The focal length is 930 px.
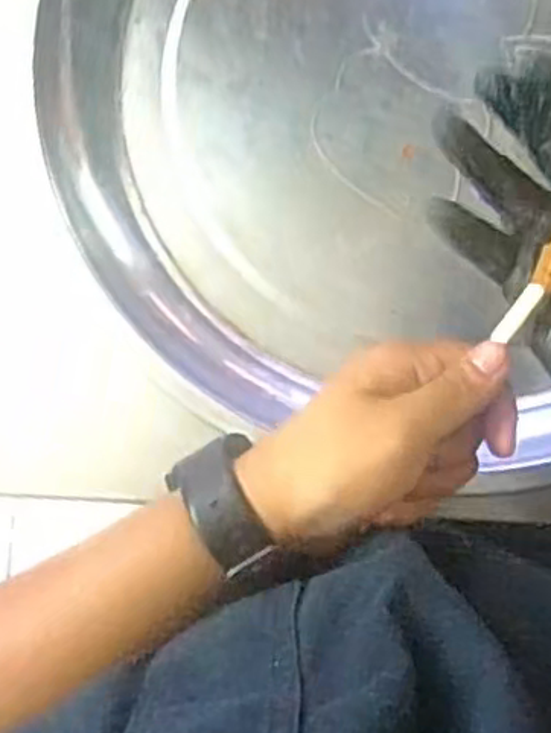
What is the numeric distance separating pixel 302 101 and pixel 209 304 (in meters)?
0.136

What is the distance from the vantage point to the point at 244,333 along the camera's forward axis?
0.555m

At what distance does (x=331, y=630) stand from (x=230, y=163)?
328mm

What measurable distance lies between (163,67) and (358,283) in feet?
0.579

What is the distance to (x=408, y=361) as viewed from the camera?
0.375m

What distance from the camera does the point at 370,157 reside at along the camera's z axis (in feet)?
1.831

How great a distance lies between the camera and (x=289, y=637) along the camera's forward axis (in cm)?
32.1

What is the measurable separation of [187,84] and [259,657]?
372 mm

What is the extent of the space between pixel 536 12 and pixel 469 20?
0.042 m

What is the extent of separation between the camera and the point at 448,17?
564mm

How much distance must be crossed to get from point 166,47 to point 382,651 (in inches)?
16.15

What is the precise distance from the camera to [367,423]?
35.6 centimetres

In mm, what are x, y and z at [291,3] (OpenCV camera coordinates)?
(11, -224, 576)

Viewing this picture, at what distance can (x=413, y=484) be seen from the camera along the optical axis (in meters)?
0.369

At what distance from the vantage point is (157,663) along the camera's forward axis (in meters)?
0.331

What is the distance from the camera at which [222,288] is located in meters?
0.560

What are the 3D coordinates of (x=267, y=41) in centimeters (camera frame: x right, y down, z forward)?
(-0.4, -19.9, 57.3)

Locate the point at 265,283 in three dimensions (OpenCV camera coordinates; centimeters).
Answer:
(-0.5, -5.0, 56.0)
